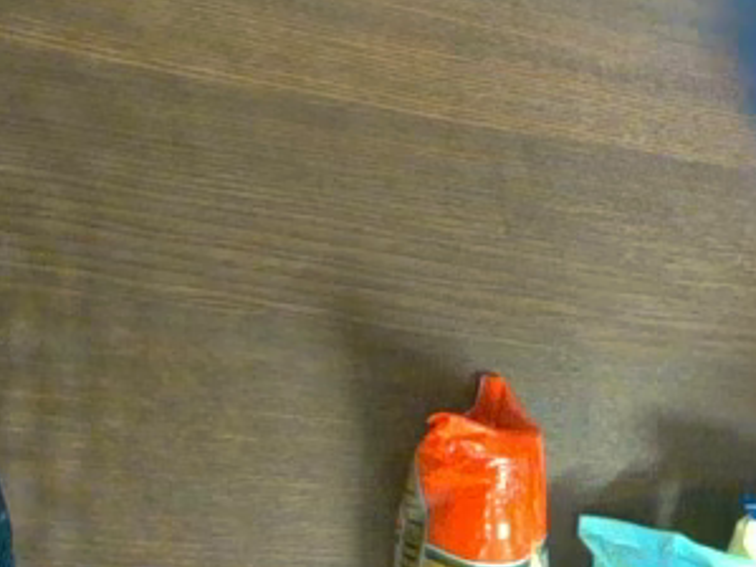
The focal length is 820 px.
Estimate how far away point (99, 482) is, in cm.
35.7
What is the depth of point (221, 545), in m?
0.365
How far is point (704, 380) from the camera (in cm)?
42.5
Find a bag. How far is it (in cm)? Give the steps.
Pixel: (474, 517)
Endpoints: (398, 517), (544, 517)
Size in the image = 544 − 398 = 146 px
Physical size ≈ 6.3 cm
Depth = focal length × physical size ÷ size in the image = 820 × 6.3 ÷ 146 = 35.4 cm
